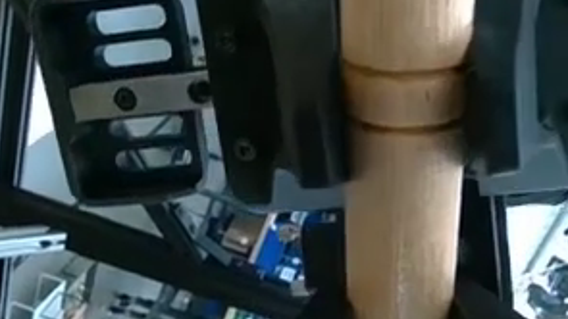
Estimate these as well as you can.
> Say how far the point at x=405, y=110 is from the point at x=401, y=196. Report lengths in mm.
about 12 millimeters
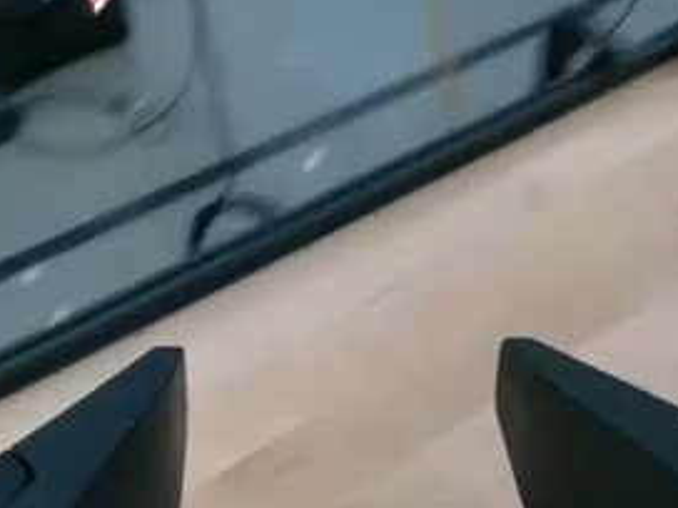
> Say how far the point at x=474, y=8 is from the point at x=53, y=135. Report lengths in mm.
about 1350 millimeters
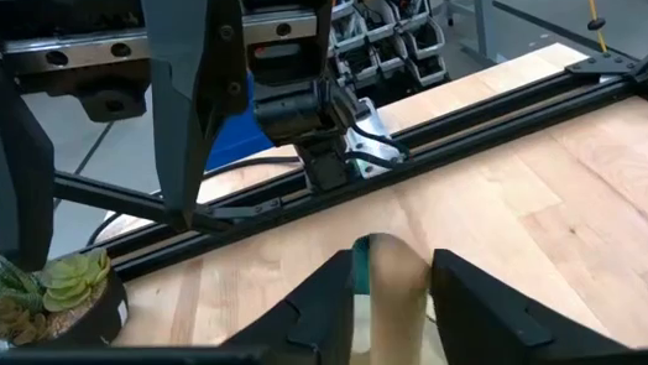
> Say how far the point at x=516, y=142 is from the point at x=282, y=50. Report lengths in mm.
about 350 millimeters
